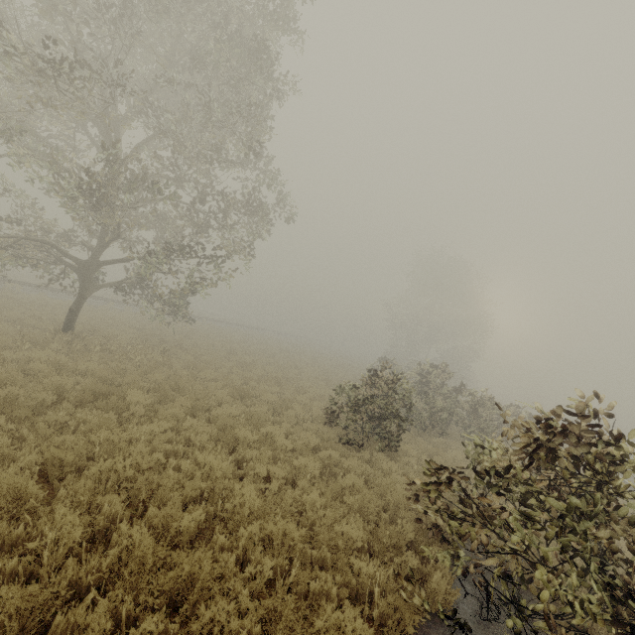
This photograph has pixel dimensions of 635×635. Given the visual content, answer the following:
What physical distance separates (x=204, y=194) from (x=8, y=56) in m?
7.03

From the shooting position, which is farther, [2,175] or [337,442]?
[2,175]

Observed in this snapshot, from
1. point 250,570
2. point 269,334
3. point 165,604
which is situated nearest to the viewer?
point 165,604

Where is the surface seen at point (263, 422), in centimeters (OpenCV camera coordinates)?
(-178, 345, 1046)

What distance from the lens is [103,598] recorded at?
3.81 meters

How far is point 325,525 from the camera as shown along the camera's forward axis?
5.65 m

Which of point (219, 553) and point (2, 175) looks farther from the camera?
point (2, 175)

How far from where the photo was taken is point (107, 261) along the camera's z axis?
1428 centimetres

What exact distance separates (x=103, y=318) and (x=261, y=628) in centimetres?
2305

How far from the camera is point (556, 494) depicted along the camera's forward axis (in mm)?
4453

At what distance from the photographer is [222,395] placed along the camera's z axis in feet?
37.3

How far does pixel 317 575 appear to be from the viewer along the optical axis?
15.9 ft

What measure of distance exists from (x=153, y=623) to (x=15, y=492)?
9.13 feet

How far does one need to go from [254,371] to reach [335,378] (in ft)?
24.6

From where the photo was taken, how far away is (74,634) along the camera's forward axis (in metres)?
2.96

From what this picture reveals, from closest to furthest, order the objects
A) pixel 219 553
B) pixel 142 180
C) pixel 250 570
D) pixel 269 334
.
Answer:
pixel 250 570
pixel 219 553
pixel 142 180
pixel 269 334

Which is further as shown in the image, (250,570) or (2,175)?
(2,175)

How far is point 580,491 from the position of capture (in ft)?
15.0

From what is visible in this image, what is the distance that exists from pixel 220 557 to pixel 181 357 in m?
13.5

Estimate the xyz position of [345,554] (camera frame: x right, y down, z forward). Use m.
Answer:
(0.50, 4.17, 5.60)

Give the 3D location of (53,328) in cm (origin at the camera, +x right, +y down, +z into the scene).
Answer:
(-1161, 50, 1394)

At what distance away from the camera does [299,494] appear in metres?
6.91
